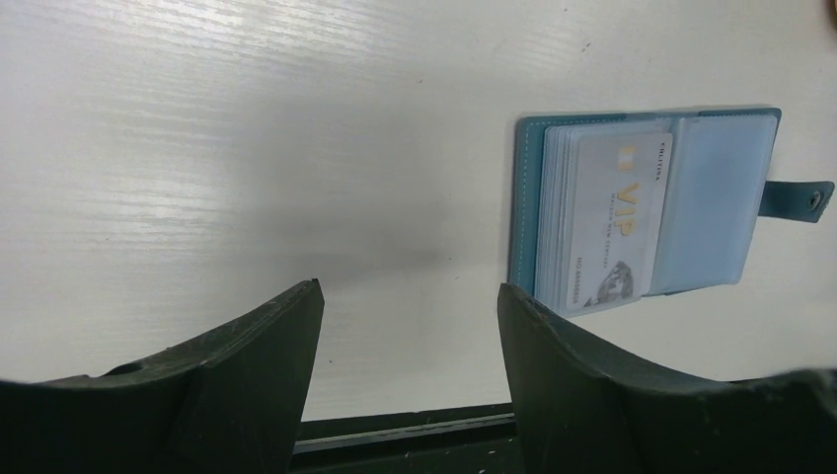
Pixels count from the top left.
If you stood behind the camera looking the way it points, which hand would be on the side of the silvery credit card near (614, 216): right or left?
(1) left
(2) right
2

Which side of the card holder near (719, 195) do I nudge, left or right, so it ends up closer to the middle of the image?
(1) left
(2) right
2

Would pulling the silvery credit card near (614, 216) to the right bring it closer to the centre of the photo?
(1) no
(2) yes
1

